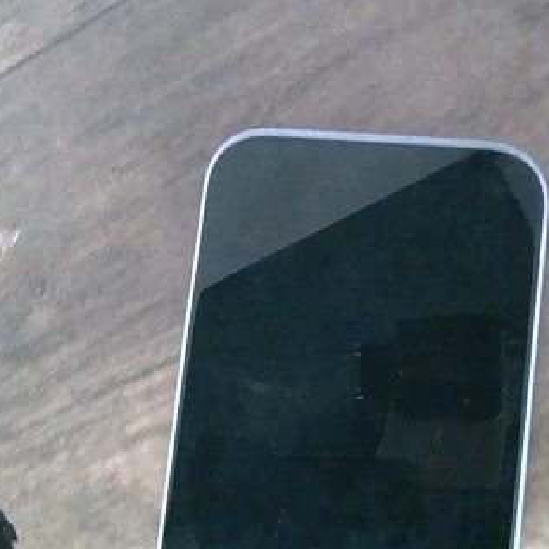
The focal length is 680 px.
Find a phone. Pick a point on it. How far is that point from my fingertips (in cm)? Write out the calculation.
Where the fingertips would meet: pixel (327, 545), depth ≈ 9.5 cm
Phone: pixel (344, 508), depth ≈ 14.0 cm
Ahead = object depth − fingertip depth = 14.0 − 9.5 = 4.5 cm
Right of the fingertips ≈ 0.4 cm
Down from the fingertips ≈ 0.8 cm
Total distance = √(ahead² + right² + down²) = √(4.5² + 0.4² + 0.8²) = 4.6 cm
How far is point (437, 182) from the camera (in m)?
0.141
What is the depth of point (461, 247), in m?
0.139
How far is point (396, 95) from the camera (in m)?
0.148
